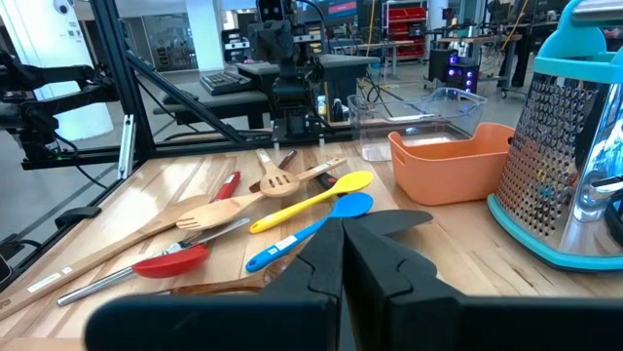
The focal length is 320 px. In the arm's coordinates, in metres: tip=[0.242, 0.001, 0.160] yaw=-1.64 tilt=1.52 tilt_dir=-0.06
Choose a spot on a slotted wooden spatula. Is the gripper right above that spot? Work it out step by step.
Slotted wooden spatula: pixel (279, 183)
Where the gripper would land: below the picture
Gap right in the picture ≈ -0.071 m
Gap up in the picture ≈ 0.354 m
Picture right, in the arm's axes = (cos(yaw), sin(yaw)) = (cos(-1.64), sin(-1.64)) = (-0.069, -0.998)
Picture up, in the arm's axes = (-sin(yaw), cos(yaw)) = (0.998, -0.069)
Move = gap right × picture right + gap up × picture up = -0.071 × (-0.069, -0.998) + 0.354 × (0.998, -0.069) = (0.358, 0.046) m
New position = tip + move = (0.242, 0.001) + (0.358, 0.046) = (0.600, 0.047) m
Length of the move = √(0.358² + 0.046²) = 0.361 m
Lined up (within 0.02 m)? 0.361 ≥ 0.02, so no
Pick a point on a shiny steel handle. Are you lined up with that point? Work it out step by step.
Shiny steel handle: pixel (63, 301)
Where the gripper would land: below the picture
Gap right in the picture ≈ -0.286 m
Gap up in the picture ≈ 0.159 m
Picture right, in the arm's axes = (cos(yaw), sin(yaw)) = (cos(-1.64), sin(-1.64)) = (-0.069, -0.998)
Picture up, in the arm's axes = (-sin(yaw), cos(yaw)) = (0.998, -0.069)
Move = gap right × picture right + gap up × picture up = -0.286 × (-0.069, -0.998) + 0.159 × (0.998, -0.069) = (0.178, 0.274) m
New position = tip + move = (0.242, 0.001) + (0.178, 0.274) = (0.420, 0.275) m
Length of the move = √(0.178² + 0.274²) = 0.327 m
Lined up (within 0.02 m)? 0.327 ≥ 0.02, so no
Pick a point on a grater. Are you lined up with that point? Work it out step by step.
Grater: pixel (555, 203)
Where the gripper would land: below the picture
Gap right in the picture ≈ 0.231 m
Gap up in the picture ≈ 0.190 m
Picture right, in the arm's axes = (cos(yaw), sin(yaw)) = (cos(-1.64), sin(-1.64)) = (-0.069, -0.998)
Picture up, in the arm's axes = (-sin(yaw), cos(yaw)) = (0.998, -0.069)
Move = gap right × picture right + gap up × picture up = 0.231 × (-0.069, -0.998) + 0.190 × (0.998, -0.069) = (0.174, -0.244) m
New position = tip + move = (0.242, 0.001) + (0.174, -0.244) = (0.416, -0.243) m
Length of the move = √(0.174² + (-0.244)²) = 0.300 m
Lined up (within 0.02 m)? 0.300 ≥ 0.02, so no
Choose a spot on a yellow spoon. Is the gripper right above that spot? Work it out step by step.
Yellow spoon: pixel (355, 180)
Where the gripper would land: below the picture
Gap right in the picture ≈ 0.047 m
Gap up in the picture ≈ 0.349 m
Picture right, in the arm's axes = (cos(yaw), sin(yaw)) = (cos(-1.64), sin(-1.64)) = (-0.069, -0.998)
Picture up, in the arm's axes = (-sin(yaw), cos(yaw)) = (0.998, -0.069)
Move = gap right × picture right + gap up × picture up = 0.047 × (-0.069, -0.998) + 0.349 × (0.998, -0.069) = (0.345, -0.071) m
New position = tip + move = (0.242, 0.001) + (0.345, -0.071) = (0.587, -0.070) m
Length of the move = √(0.345² + (-0.071)²) = 0.352 m
Lined up (within 0.02 m)? 0.352 ≥ 0.02, so no
